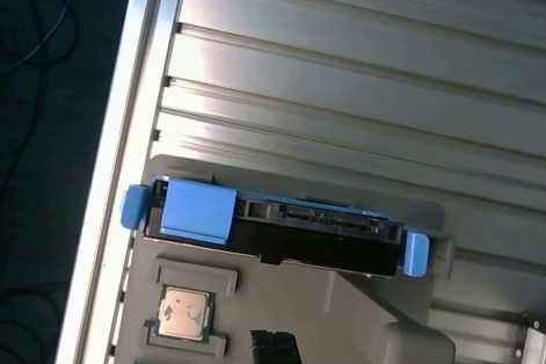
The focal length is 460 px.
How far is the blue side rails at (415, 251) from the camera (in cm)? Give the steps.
Physical size ≈ 1.6 cm
Edge pixels: (412, 277), (418, 233)
Size in pixels = √((418 - 412)² + (277 - 233)²) = 44 px
Depth = focal length × physical size / size in pixels = 460 × 1.6 / 44 = 16.7 cm
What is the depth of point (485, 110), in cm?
33.8
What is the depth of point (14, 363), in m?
1.144
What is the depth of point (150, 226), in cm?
17.7
